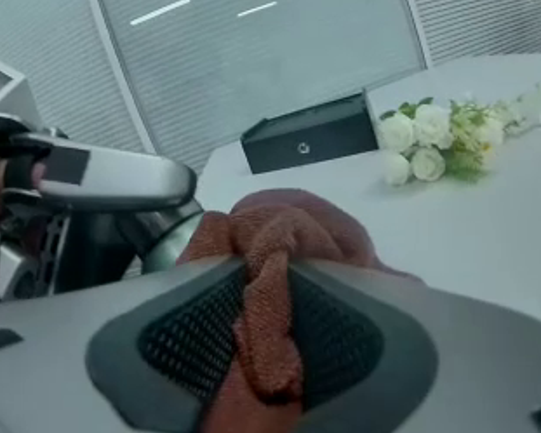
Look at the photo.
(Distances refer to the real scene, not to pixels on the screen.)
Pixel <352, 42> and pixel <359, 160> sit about sixty-five centimetres from each other.
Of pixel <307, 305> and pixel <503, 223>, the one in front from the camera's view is pixel <307, 305>.
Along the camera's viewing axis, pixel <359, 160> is forty centimetres out.
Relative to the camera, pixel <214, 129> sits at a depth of eighty-seven centimetres.
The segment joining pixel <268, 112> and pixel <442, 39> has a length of seventy-seven centimetres.
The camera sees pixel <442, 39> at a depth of seventy-seven centimetres.
